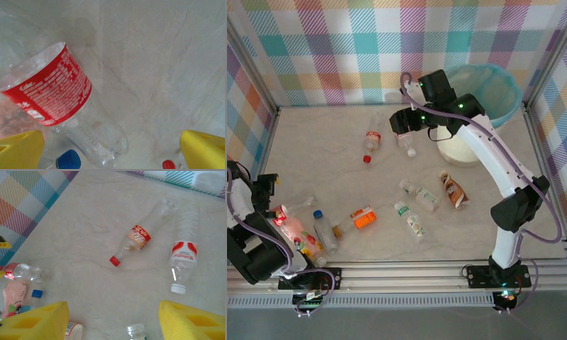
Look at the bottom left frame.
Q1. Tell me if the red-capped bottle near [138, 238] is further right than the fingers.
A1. Yes.

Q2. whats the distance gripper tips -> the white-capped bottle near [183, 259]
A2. 28.1 centimetres.

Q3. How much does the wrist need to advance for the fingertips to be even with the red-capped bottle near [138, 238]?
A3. 28.8 centimetres.

